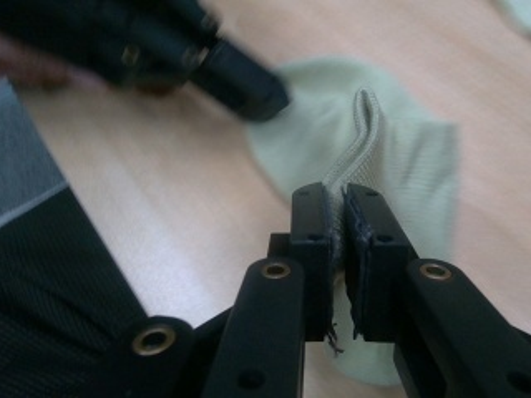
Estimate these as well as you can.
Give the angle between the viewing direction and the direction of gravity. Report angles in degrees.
26
